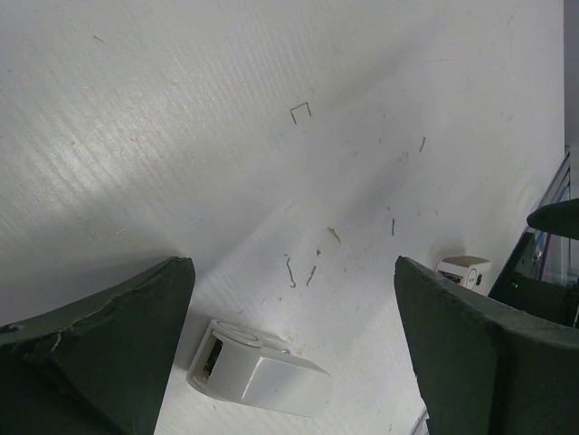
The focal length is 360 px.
What's the camera depth reading for point <107, 37>, in m?
0.122 metres
is point <553, 130> further away than 0.85 metres from cam
No
How much farther from the camera is point <503, 86> than point <503, 362>, in m?
0.283 metres
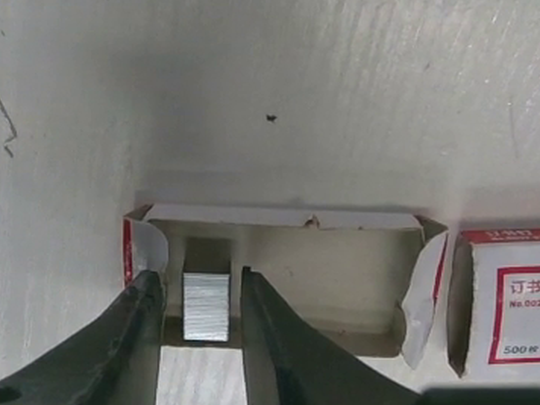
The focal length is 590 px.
What's the camera depth reading for point <536, 190>, in m?
0.150 metres
is point <337, 219> further away than 0.07 metres from cam
Yes
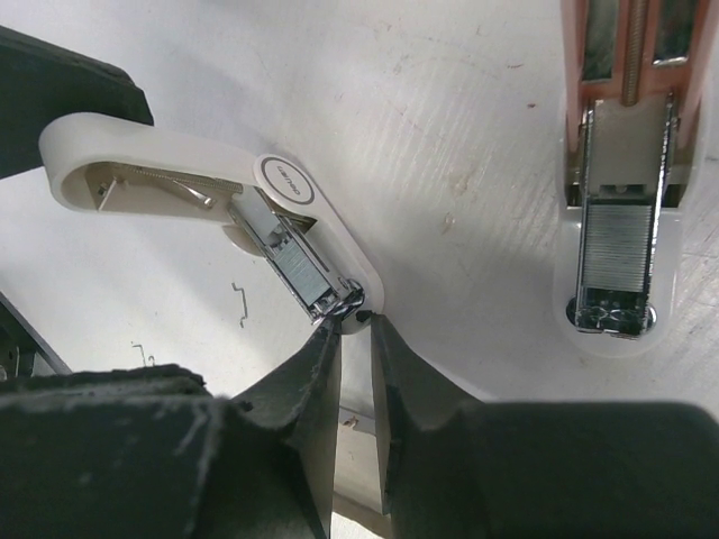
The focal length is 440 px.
What's the camera depth reading for point <271, 471>, in m?
0.049 metres
is point <60, 366> further away than 0.1 metres from cam
Yes
